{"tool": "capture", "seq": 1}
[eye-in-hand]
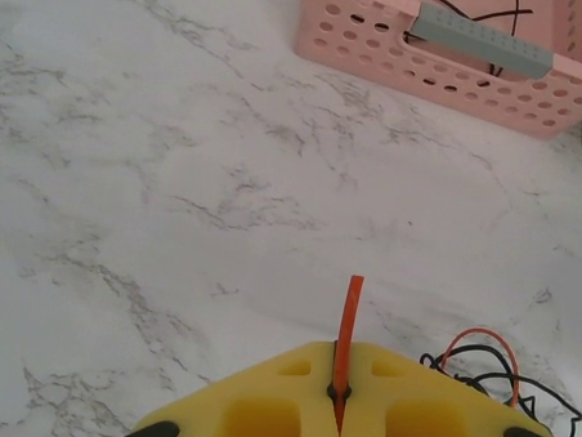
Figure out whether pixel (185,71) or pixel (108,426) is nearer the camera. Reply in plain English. Weighing pixel (108,426) against pixel (185,71) for camera distance, the nearer is pixel (108,426).
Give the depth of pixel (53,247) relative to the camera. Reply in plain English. Seen from the camera, pixel (53,247) lies at a depth of 26.6 centimeters.
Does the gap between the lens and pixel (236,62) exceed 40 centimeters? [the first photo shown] no
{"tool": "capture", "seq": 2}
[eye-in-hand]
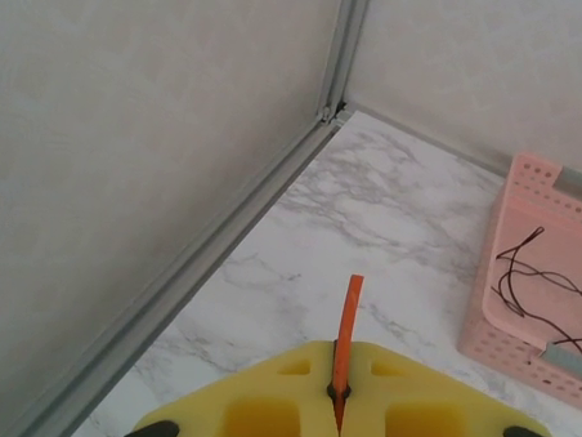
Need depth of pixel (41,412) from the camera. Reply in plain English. In camera coordinates, pixel (41,412) has a depth of 43.2 centimeters.
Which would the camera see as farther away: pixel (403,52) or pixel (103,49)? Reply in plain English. Between pixel (403,52) and pixel (103,49), the object deeper in the scene is pixel (403,52).
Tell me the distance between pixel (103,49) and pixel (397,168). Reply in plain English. The estimated distance from pixel (397,168) to pixel (103,49) is 46.0 centimeters.
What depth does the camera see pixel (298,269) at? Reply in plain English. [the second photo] Pixel (298,269) is at a depth of 55.7 centimeters.
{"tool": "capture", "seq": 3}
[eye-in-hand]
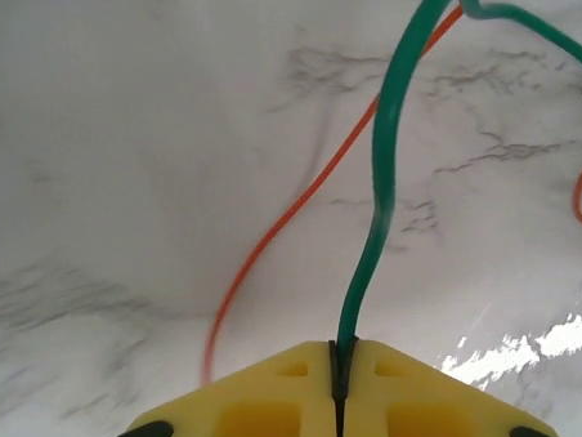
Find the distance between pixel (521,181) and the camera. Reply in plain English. The estimated depth of pixel (521,181) from the camera is 12.8 centimeters.
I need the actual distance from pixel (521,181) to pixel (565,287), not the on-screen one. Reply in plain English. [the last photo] Straight-line distance, pixel (521,181) to pixel (565,287): 3.2 centimeters.
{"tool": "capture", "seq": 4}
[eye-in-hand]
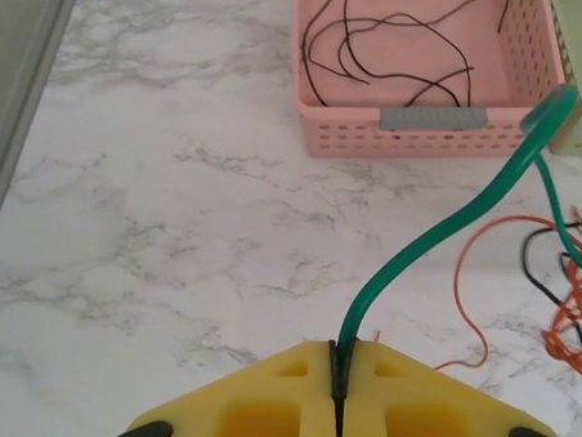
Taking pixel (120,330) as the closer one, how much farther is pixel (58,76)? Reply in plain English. How much farther pixel (58,76) is than pixel (120,330) from the camera: 10.8 centimeters.
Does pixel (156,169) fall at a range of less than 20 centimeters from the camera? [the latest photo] no
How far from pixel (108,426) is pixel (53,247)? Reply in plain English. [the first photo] The distance separating pixel (53,247) and pixel (108,426) is roughly 9.3 centimeters.
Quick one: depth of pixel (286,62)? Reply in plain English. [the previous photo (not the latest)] Looking through the camera, pixel (286,62) is about 12.7 centimeters away.
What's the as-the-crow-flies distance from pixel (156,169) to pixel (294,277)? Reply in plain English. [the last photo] The distance separating pixel (156,169) and pixel (294,277) is roughly 16.1 centimeters.
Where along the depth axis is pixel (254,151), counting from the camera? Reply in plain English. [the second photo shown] The camera depth at pixel (254,151) is 65.2 centimeters.
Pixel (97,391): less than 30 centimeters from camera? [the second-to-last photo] yes
